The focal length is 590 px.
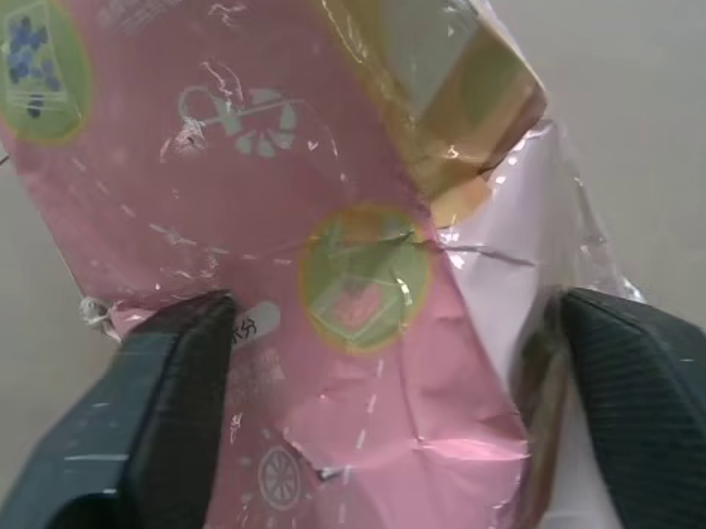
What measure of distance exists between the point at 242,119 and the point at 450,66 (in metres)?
0.034

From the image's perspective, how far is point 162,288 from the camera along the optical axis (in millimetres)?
108

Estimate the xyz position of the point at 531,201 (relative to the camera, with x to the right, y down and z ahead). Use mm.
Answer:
(27, -10, 91)

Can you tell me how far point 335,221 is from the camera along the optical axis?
0.097 metres

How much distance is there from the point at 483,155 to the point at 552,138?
0.53 inches

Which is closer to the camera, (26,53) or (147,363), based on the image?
(147,363)

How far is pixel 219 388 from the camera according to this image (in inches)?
3.83

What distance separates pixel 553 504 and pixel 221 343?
0.058 meters

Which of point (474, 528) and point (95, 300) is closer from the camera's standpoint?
point (474, 528)

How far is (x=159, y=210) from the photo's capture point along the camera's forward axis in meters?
0.105

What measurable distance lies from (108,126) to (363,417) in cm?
6.7

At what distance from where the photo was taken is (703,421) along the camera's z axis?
6.4 cm

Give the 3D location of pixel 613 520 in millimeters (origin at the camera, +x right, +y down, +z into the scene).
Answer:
(37, 36, 82)

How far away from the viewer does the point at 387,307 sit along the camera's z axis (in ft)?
0.308

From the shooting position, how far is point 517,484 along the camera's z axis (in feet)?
0.268

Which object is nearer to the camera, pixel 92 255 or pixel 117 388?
pixel 117 388

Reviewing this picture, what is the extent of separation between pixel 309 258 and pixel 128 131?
0.128 ft

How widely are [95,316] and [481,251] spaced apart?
0.073 m

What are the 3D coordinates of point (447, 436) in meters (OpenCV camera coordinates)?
(0.014, 0.025, 0.086)

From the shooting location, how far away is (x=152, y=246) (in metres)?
0.107

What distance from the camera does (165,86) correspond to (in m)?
0.100
